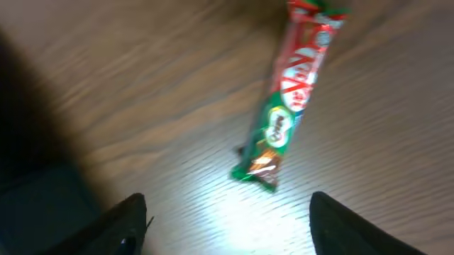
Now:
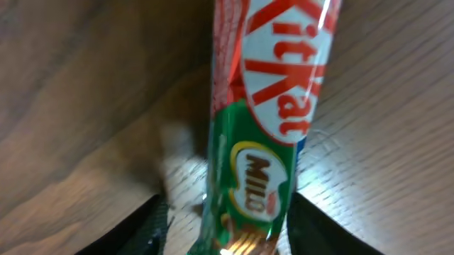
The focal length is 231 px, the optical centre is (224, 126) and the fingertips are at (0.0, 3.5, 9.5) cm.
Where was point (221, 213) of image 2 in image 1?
[256, 141]
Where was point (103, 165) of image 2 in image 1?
[205, 115]
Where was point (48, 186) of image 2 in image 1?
[169, 121]
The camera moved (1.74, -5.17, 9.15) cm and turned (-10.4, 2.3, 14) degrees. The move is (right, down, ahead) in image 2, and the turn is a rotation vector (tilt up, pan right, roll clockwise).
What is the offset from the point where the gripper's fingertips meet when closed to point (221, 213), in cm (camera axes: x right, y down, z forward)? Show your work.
Same point in image 1: (256, 141)
Lens distortion: small
Corrected for the turn = (256, 141) rotated by (10.4, -2.3, -14) degrees = (244, 92)
Parallax in y = 92 - 213 = -121 px
Pixels from centre = 92 - 126 = -34 px
Depth = (focal length · move down - pixels from centre · move ahead) / parallax = (231 · (-5.17) - (-34) · 9.15) / (-121) = (-1194.27 - (-311.1)) / (-121) = -883.17 / (-121) = 7.3 cm
Right of the camera = (x - centre x) · depth / focal length = (221 - 224) · 7.3 / 231 = -0.1 cm
Down from the camera = (y - centre y) · depth / focal length = (213 - 126) · 7.3 / 231 = 2.7 cm
Offset = (right, down, depth) - fingertips = (-0.1, 2.7, 7.3) - (0.0, 3.5, 9.5) = (-0.1, -0.8, -2.2) cm
Would the fingertips close on that exact spot? maybe
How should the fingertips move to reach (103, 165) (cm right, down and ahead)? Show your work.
Same point in image 1: (205, 115)
Lens distortion: small
Corrected for the turn = (205, 115) rotated by (10.4, -2.3, -14) degrees = (188, 79)
Parallax in y = 79 - 165 = -86 px
Pixels from centre = 79 - 126 = -47 px
Depth = (focal length · move down - pixels from centre · move ahead) / parallax = (231 · (-5.17) - (-47) · 9.15) / (-86) = (-1194.27 - (-430.05)) / (-86) = -764.22 / (-86) = 8.9 cm
Right of the camera = (x - centre x) · depth / focal length = (103 - 224) · 8.9 / 231 = -4.7 cm
Down from the camera = (y - centre y) · depth / focal length = (165 - 126) · 8.9 / 231 = 1.5 cm
Offset = (right, down, depth) - fingertips = (-4.7, 1.5, 8.9) - (0.0, 3.5, 9.5) = (-4.7, -2.0, -0.6) cm
Would the fingertips close on that exact spot? no
